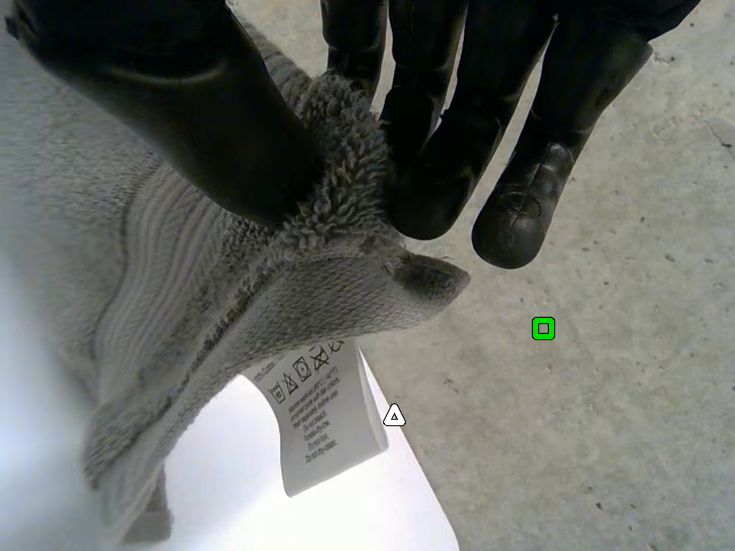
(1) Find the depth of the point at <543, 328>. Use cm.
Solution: The point at <543, 328> sits about 62.7 cm away.
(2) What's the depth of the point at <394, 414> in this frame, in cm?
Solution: Looks like 72.2 cm.
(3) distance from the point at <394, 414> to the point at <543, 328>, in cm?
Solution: Approximately 26.8 cm.
